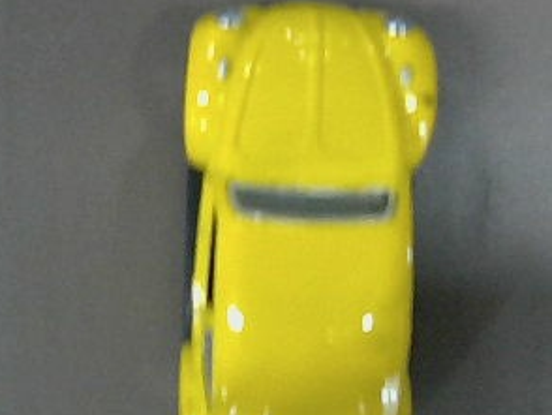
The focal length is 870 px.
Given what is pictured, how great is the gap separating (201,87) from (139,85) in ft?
0.091

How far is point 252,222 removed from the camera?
0.160 metres

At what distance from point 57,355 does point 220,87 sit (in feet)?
0.247

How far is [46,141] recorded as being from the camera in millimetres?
190

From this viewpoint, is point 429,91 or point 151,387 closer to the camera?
point 429,91

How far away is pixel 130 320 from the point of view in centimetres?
19.5

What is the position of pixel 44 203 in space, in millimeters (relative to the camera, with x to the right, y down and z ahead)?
(-51, -1, 191)

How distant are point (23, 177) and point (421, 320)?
0.095 m

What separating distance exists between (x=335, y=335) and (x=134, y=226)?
57 mm

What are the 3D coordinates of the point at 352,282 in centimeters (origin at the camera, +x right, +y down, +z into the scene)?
(1.4, 1.4, 16.1)

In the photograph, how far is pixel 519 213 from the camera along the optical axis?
198mm

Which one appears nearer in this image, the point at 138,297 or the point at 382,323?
the point at 382,323

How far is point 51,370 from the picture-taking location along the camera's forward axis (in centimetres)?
19.5

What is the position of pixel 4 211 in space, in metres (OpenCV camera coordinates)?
(-0.060, 0.001, 0.191)

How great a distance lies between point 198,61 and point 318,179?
0.033 m

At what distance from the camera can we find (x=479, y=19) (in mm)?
193

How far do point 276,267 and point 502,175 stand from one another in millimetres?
65

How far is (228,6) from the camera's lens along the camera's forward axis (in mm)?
189

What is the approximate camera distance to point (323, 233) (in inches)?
6.30

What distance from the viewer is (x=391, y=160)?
0.531 feet

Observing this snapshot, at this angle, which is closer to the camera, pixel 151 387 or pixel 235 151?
pixel 235 151
